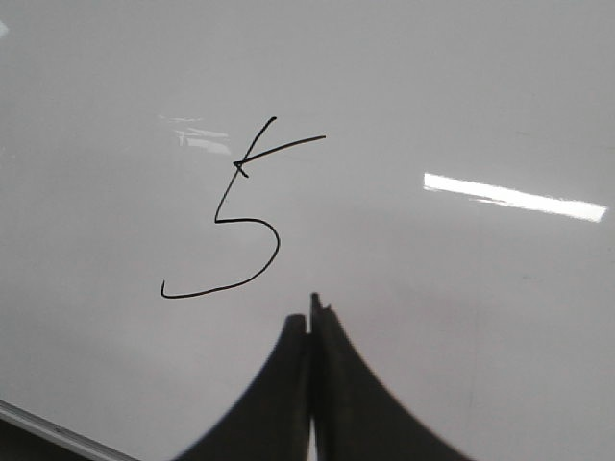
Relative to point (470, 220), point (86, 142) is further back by 10.4 centimetres.
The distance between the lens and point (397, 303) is 36.8 centimetres.
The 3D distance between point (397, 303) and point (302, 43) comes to 22.3 centimetres.
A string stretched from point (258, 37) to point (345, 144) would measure 11.9 centimetres.
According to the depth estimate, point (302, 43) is 38.9 centimetres from the camera.
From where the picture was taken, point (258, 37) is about 40.0 centimetres away.
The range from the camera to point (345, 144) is 37.9 centimetres.
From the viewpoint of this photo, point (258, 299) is 40.4 centimetres away.
